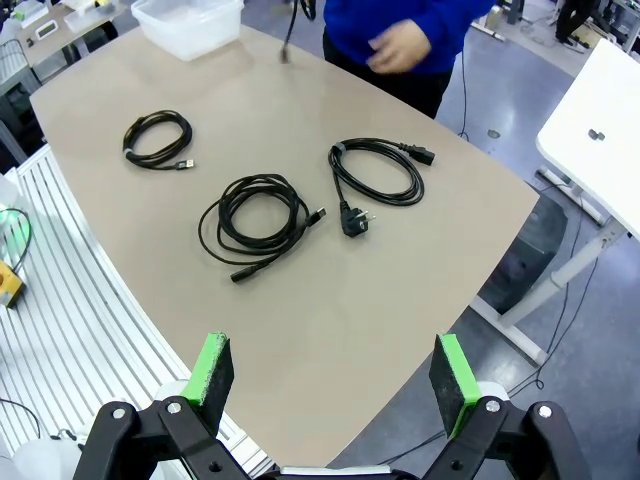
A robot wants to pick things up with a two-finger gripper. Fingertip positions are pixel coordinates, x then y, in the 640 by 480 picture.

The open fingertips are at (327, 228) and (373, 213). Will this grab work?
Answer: Yes

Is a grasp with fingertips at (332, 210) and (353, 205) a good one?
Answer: Yes

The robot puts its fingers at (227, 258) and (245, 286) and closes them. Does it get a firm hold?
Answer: No

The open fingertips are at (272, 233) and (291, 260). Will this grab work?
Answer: Yes

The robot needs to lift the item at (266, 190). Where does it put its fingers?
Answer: [[216, 235], [242, 227]]

